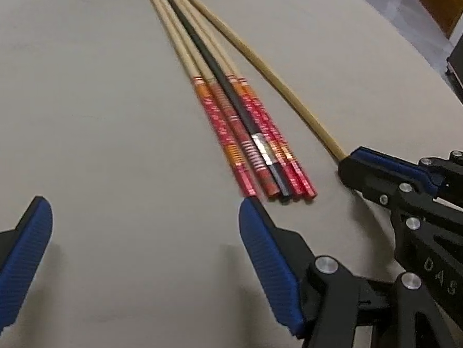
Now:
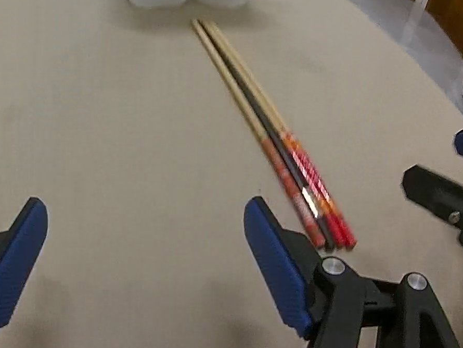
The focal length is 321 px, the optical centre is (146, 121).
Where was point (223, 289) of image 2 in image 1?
[160, 239]
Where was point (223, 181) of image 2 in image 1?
[166, 126]
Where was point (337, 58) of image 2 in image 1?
[302, 13]
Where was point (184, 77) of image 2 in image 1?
[134, 28]
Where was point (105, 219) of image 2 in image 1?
[39, 164]
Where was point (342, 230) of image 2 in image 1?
[299, 180]
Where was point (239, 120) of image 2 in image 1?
[187, 67]
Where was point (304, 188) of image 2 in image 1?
[256, 135]
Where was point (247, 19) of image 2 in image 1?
out of view
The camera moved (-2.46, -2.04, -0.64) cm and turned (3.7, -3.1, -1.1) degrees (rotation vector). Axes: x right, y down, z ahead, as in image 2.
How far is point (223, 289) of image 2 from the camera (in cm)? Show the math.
Same point in image 1: (160, 239)
Lens distortion: too large to triangulate
Estimated depth ≈ 13.6 cm
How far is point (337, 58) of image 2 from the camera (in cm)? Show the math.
Same point in image 1: (302, 13)
Lens distortion: too large to triangulate
Estimated depth ≈ 27.4 cm
